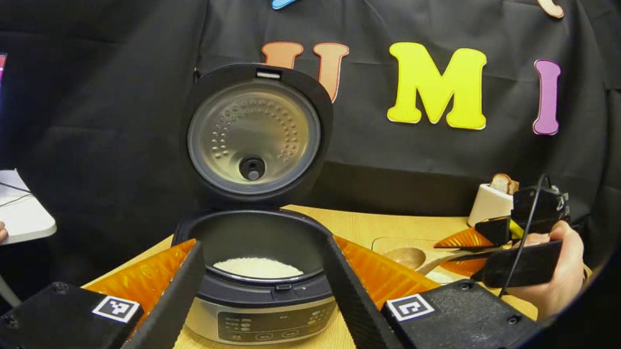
How far into the scene is point x=63, y=24, counting from the camera? (Unit: metres) Close to 0.364 meters.
Quick one: point x=240, y=133 or point x=299, y=323, which is farther out from the camera? Point x=240, y=133 sits farther back.
What is the distance between the camera and point x=177, y=189? (Unit: metres) The depth is 0.916 meters.
Is the distance from the camera to point x=240, y=53 greater than the distance to point x=235, y=233? Reply YES or NO. YES.
In this picture, how far from the camera is point x=258, y=209? (Unit: metres) The depth is 0.386 meters.
